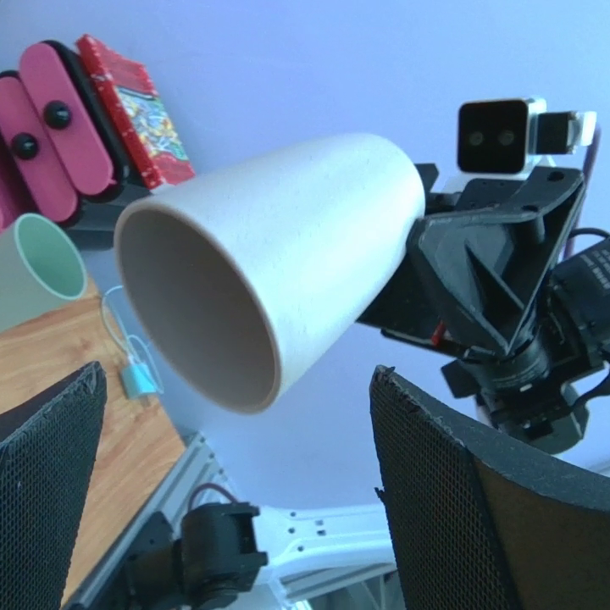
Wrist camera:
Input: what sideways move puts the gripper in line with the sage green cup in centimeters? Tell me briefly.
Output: That's 20.4 centimeters to the left.
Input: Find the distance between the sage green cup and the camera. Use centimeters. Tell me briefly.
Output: 47.6 centimeters.
